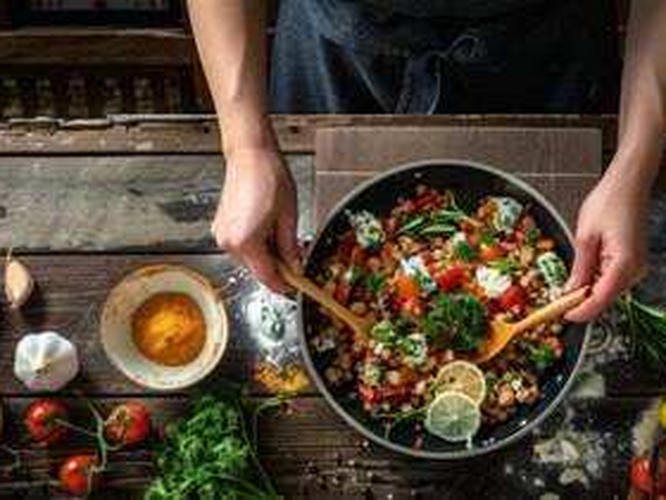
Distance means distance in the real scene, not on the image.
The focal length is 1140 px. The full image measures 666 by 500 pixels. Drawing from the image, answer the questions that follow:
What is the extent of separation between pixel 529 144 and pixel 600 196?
0.44 m

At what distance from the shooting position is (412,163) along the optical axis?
7.52ft

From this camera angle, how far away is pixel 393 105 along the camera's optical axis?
256cm

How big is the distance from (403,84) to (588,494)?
37.7 inches

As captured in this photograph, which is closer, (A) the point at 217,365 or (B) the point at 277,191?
(B) the point at 277,191

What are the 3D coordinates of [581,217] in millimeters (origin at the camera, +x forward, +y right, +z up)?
(1992, 441, 57)

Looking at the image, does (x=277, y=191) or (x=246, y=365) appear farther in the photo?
(x=246, y=365)

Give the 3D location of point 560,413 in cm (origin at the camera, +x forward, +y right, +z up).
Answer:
(234, 47, -34)

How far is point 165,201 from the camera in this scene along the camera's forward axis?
8.33 ft

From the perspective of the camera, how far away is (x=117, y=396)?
2441mm

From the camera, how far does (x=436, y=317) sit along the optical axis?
2.17 metres

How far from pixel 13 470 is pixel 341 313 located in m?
0.81

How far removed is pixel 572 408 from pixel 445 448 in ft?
1.06

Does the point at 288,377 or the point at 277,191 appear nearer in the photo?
the point at 277,191

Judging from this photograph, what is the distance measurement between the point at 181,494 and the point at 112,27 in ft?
5.39

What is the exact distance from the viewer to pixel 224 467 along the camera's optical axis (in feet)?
7.35

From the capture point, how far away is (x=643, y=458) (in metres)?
2.25

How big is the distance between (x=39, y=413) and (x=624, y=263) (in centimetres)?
120

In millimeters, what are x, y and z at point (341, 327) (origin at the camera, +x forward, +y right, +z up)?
(2245, 17, -152)

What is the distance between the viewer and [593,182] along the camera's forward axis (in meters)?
2.35

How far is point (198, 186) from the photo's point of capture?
2.55 meters
